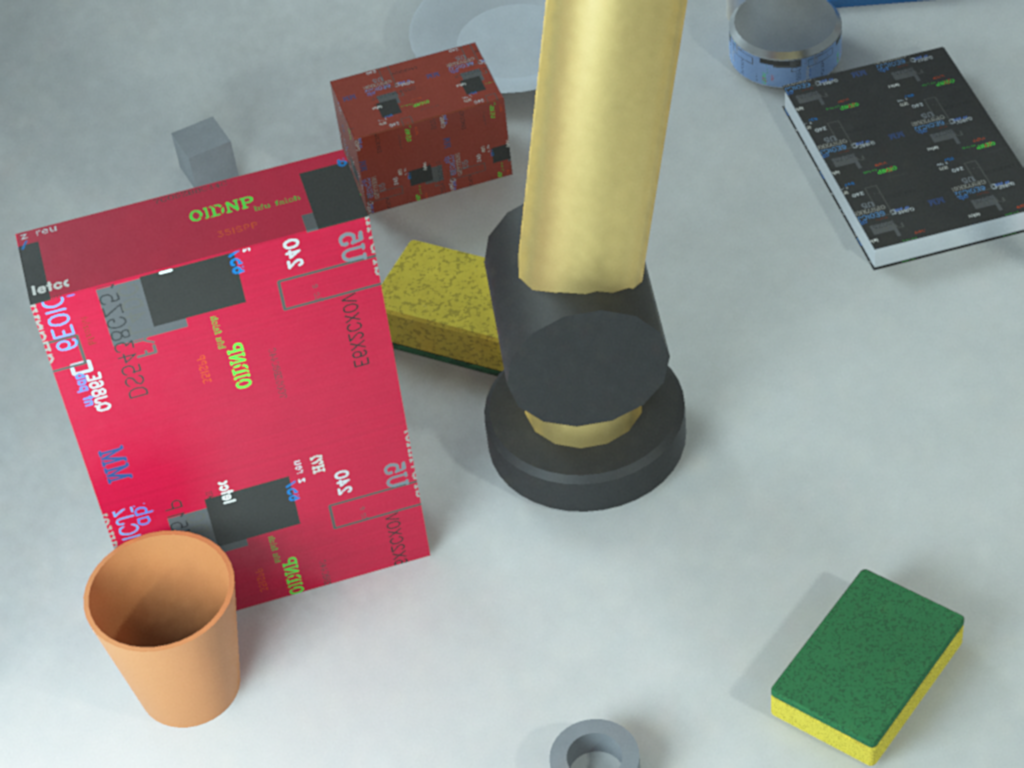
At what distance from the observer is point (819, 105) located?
1.646 metres

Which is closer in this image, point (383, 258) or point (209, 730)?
point (209, 730)

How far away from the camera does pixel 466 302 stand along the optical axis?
4.966 feet

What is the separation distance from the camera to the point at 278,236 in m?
1.197

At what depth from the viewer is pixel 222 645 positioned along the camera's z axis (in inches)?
51.09

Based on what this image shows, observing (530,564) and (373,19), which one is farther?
(373,19)

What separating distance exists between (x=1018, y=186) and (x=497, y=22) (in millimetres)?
444

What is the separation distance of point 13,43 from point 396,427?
2.191 ft

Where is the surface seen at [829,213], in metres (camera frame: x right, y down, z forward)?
(0.226, -0.121, 1.597)

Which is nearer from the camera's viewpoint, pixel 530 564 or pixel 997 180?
pixel 530 564

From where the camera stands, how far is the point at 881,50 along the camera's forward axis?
5.626ft

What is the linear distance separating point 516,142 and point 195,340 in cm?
50.8

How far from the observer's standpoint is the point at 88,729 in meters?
1.347

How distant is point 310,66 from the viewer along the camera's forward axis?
5.782 ft

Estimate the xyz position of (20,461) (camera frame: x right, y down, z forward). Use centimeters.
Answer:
(-32.9, 5.2, 150.1)

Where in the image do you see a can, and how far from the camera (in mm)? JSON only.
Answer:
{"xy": [784, 40], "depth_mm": 1678}

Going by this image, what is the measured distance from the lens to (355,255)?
1.219 m

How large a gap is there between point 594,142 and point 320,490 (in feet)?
0.899

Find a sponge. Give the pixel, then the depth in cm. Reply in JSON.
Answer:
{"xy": [867, 666], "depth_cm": 129.8}
